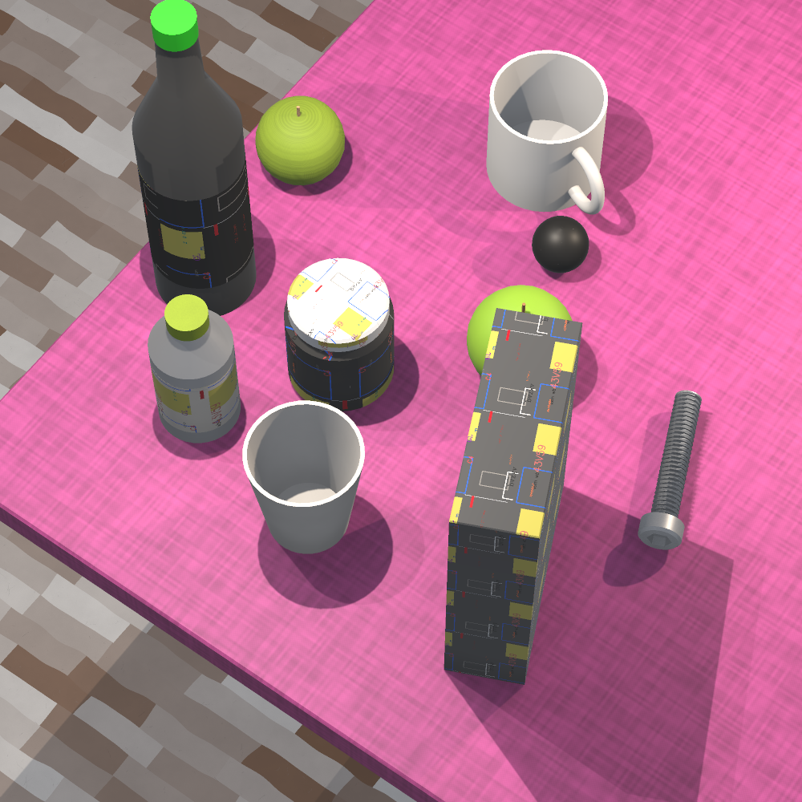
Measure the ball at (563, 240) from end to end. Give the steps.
True size ≈ 4.2 cm
Edges: (540, 264), (580, 224)
Apparent size = sqrt((580 - 540)^2 + (264 - 224)^2) = 57 px
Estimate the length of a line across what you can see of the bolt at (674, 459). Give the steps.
True size ≈ 12.1 cm
Edges: (657, 548), (689, 390)
Apparent size = sqrt((689 - 657)^2 + (548 - 390)^2) = 161 px
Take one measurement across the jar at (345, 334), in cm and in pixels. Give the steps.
True size ≈ 7.6 cm
Edges: (286, 336), (393, 333)
Apparent size = sqrt((393 - 286)^2 + (336 - 333)^2) = 107 px
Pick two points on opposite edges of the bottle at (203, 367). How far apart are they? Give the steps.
True size ≈ 5.8 cm
Edges: (153, 374), (235, 363)
Apparent size = sqrt((235 - 153)^2 + (374 - 363)^2) = 83 px
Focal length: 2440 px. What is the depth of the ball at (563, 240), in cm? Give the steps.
Depth = focal length * true size / apparent size = 2440 * 4.2 / 57 = 179.8 cm
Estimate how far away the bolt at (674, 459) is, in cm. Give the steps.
Depth = focal length * true size / apparent size = 2440 * 12.1 / 161 = 183.4 cm
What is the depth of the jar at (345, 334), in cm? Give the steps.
Depth = focal length * true size / apparent size = 2440 * 7.6 / 107 = 173.3 cm
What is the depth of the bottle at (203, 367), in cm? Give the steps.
Depth = focal length * true size / apparent size = 2440 * 5.8 / 83 = 170.5 cm
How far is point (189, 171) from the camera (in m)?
1.66
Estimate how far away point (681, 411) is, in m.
1.75
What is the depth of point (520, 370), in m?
1.54
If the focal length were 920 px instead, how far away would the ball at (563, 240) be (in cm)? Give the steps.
Depth = focal length * true size / apparent size = 920 * 4.2 / 57 = 67.8 cm
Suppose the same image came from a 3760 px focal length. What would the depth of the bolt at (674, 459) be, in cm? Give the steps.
Depth = focal length * true size / apparent size = 3760 * 12.1 / 161 = 282.6 cm
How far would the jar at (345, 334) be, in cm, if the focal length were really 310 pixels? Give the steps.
Depth = focal length * true size / apparent size = 310 * 7.6 / 107 = 22.0 cm
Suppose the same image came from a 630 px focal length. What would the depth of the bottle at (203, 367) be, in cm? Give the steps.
Depth = focal length * true size / apparent size = 630 * 5.8 / 83 = 44.0 cm
